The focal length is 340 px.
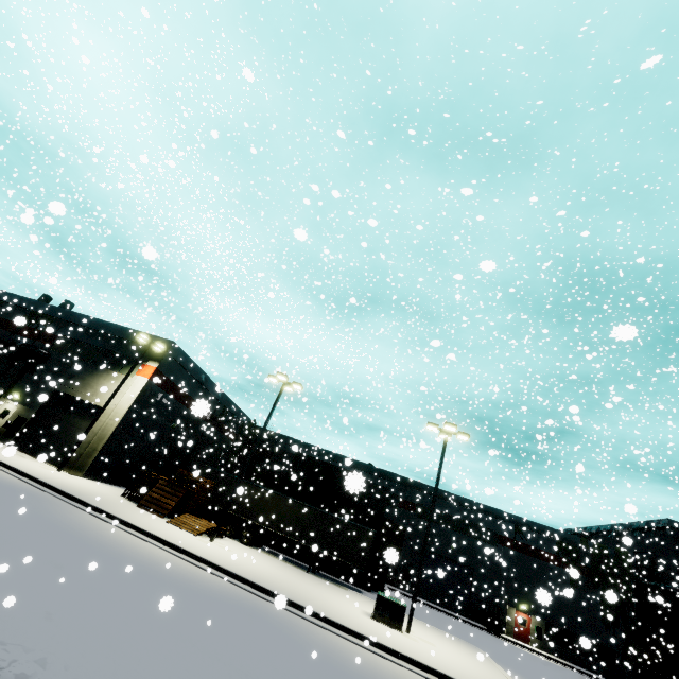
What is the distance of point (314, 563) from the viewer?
2309 cm

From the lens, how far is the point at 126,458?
2600 cm

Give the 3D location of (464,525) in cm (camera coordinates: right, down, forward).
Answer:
(1396, 2086, 3803)

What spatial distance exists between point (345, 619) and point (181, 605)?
7.42m

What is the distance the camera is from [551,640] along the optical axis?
32.5 meters

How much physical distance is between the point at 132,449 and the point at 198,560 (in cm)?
1620

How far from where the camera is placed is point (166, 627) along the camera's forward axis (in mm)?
7426

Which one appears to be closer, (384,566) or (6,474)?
(6,474)

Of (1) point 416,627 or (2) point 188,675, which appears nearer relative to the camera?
(2) point 188,675

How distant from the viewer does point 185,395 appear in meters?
30.7

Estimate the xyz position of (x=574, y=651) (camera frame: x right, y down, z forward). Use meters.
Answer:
(22.09, 29.36, 31.91)

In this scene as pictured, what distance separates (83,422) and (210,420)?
11913 mm

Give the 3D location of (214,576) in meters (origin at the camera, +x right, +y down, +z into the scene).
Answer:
(-4.78, 9.09, 13.02)

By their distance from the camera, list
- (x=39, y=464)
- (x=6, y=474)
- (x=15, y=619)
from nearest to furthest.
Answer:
(x=15, y=619), (x=6, y=474), (x=39, y=464)

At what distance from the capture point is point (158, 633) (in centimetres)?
701

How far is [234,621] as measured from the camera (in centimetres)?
938

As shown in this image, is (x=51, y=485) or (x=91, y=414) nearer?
(x=51, y=485)

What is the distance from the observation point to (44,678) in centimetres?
460

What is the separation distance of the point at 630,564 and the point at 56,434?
5362cm

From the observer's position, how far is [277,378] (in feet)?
74.7

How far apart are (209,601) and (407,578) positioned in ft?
108

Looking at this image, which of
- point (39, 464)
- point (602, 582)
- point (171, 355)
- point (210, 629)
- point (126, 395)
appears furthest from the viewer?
point (602, 582)

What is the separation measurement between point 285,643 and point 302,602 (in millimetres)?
4543
